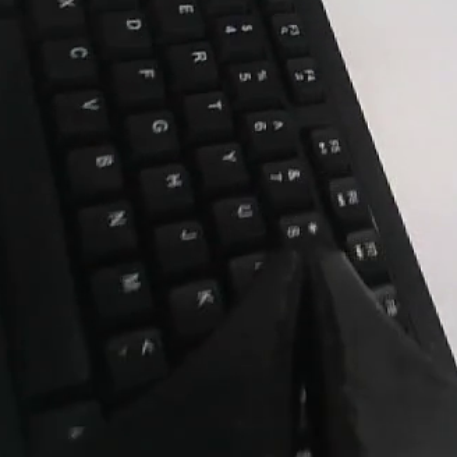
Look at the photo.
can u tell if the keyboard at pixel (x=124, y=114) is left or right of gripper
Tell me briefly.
That's left.
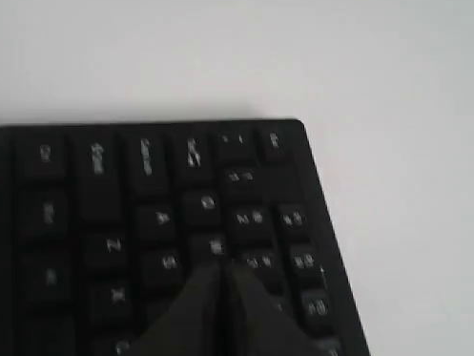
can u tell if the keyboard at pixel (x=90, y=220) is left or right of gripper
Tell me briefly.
That's left.
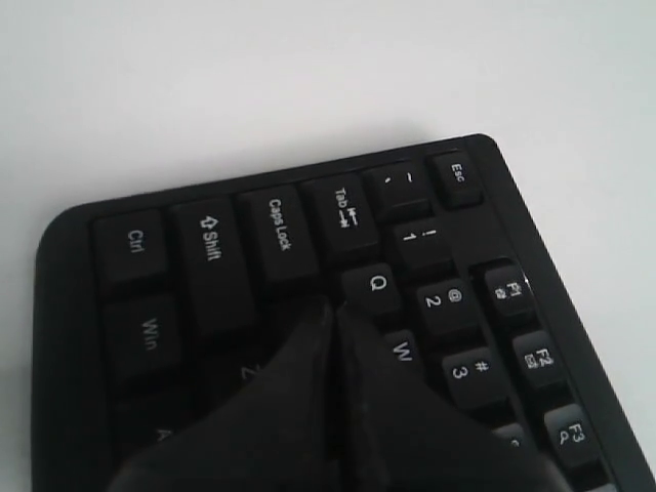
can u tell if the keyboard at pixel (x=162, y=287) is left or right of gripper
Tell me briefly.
That's left.
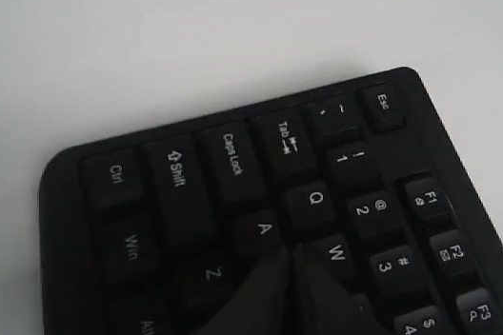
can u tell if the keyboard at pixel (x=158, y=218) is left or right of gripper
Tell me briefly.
That's left.
